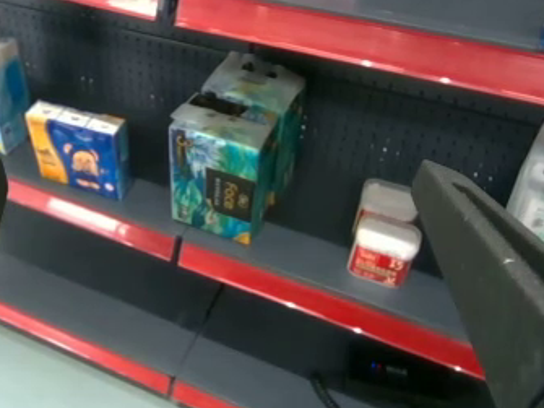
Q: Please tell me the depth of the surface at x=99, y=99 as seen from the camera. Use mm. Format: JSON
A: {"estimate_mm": 997}
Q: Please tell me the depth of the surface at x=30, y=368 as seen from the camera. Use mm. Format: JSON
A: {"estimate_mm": 1055}
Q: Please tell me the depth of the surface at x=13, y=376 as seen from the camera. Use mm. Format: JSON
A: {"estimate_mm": 1040}
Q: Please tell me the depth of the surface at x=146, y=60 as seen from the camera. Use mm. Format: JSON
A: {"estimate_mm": 917}
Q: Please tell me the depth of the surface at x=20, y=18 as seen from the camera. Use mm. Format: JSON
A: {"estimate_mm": 937}
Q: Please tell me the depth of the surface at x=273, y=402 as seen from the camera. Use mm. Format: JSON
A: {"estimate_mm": 992}
